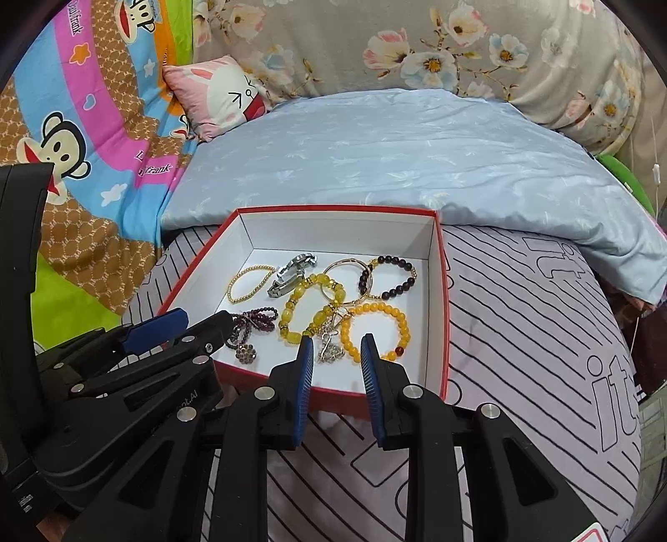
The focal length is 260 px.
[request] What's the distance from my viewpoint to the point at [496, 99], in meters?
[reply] approx. 0.689m
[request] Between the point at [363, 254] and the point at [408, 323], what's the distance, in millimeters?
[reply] approx. 102mm
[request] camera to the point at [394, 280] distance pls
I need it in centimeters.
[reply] approx. 26.2cm
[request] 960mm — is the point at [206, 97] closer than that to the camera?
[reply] yes
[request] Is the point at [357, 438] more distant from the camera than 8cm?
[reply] yes
